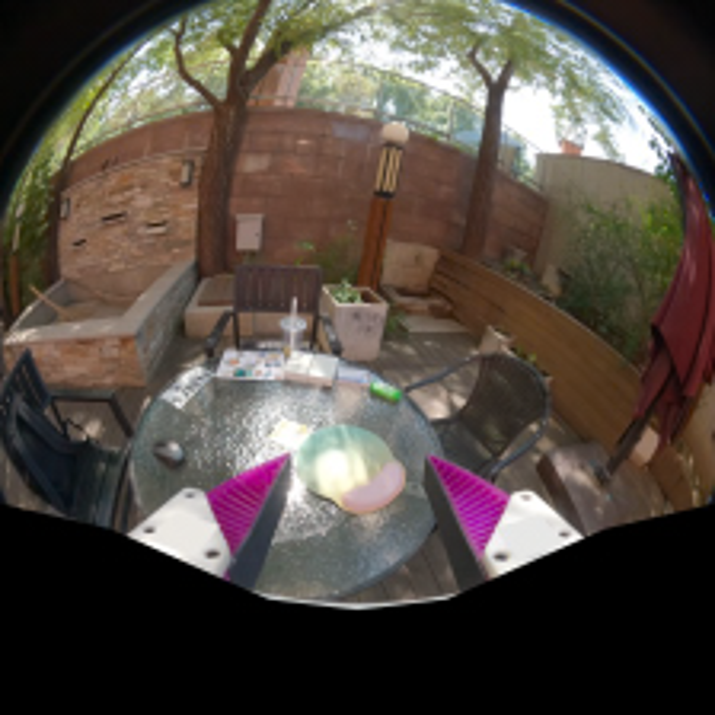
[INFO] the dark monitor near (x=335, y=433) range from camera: No dark monitor in this image.
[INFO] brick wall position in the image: (x=304, y=177)
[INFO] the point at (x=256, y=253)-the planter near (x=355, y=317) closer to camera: The planter near (x=355, y=317).
